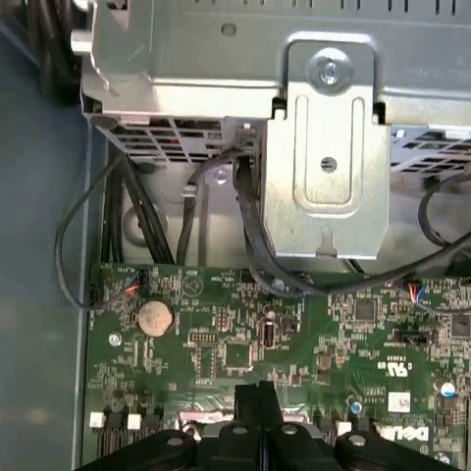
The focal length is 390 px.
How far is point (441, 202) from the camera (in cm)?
24.7
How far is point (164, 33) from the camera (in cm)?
15.0
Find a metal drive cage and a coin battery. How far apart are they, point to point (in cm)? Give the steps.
Metal drive cage: pixel (324, 147), depth ≈ 14.9 cm
Coin battery: pixel (155, 314), depth ≈ 22.2 cm
Offset across the image ≈ 11.1 cm
Depth offset = 22.2 − 14.9 = 7.3 cm
Distance = √(offset across the image² + depth offset²) = √(11.1² + 7.3²) = 13.3 cm
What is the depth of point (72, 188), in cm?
20.4
